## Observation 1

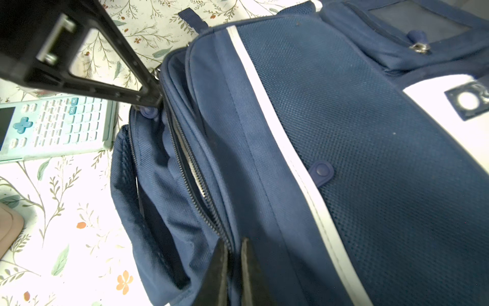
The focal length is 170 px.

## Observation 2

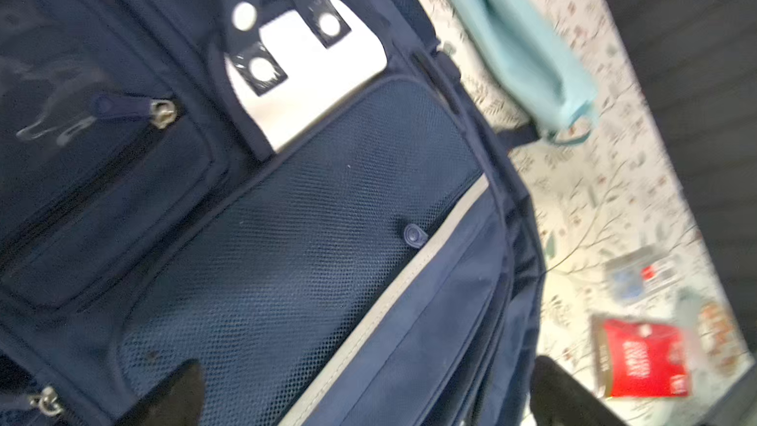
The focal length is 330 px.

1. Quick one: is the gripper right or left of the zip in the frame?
Right
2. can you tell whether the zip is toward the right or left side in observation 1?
Right
